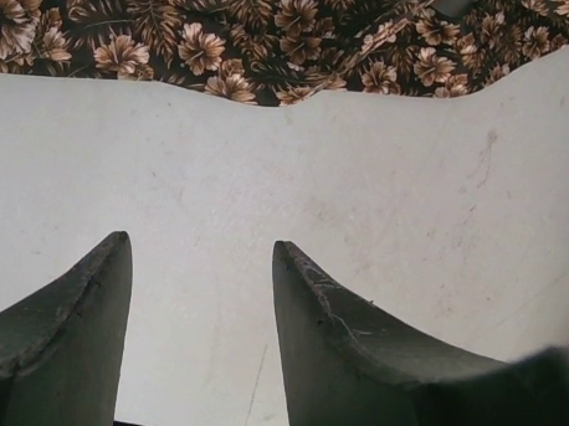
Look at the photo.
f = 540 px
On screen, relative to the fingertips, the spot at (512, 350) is lower.
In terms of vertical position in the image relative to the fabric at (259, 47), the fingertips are further down.
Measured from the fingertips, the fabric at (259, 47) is 6 in away.
